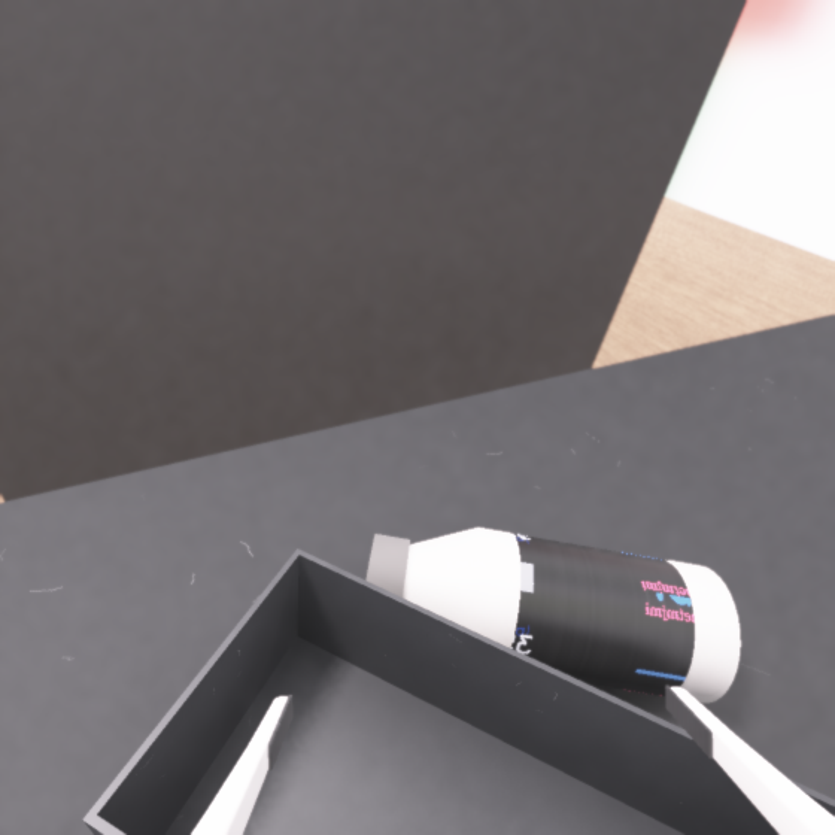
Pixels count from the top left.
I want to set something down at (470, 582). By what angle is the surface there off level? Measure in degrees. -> 35°
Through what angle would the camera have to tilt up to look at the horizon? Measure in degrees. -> 37°
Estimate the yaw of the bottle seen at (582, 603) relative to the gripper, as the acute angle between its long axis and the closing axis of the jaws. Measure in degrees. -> 6°
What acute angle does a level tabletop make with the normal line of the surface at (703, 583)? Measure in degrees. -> 82°
